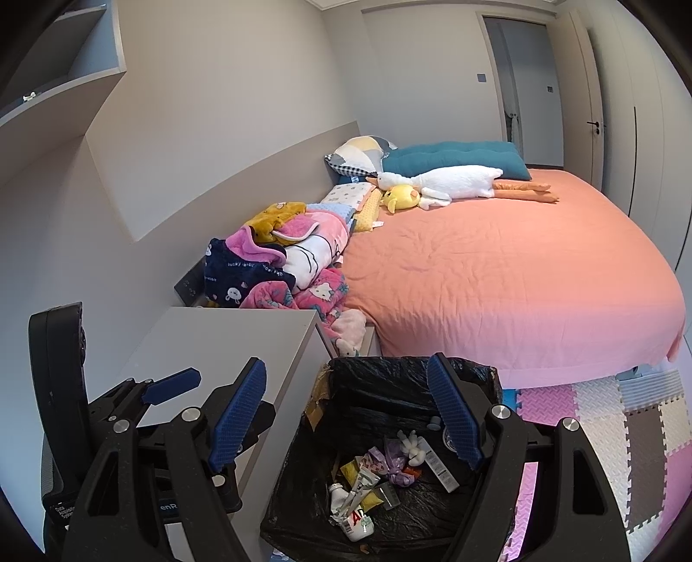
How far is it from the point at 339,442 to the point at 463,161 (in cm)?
168.2

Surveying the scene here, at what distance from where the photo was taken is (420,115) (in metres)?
2.193

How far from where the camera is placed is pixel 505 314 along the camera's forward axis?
72.2cm

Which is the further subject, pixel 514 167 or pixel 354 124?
pixel 354 124

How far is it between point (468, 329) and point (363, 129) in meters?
2.487

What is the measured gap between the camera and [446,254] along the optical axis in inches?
39.02

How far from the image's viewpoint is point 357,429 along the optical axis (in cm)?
53.4

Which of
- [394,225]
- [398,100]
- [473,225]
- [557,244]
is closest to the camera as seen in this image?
[557,244]

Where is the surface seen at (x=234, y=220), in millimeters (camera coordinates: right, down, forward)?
(-429, -269, 917)

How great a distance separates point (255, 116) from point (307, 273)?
81.3 cm

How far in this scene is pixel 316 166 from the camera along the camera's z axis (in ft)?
5.060

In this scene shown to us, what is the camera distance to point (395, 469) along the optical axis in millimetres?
434

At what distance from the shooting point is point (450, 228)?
113.3 centimetres

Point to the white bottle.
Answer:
(357, 521)

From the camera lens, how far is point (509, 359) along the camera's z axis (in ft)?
2.497

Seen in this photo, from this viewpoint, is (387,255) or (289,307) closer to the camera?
(289,307)

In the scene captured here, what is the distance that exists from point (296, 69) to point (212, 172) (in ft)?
3.783

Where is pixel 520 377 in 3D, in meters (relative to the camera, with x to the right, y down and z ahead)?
(0.638, 0.318, 0.791)
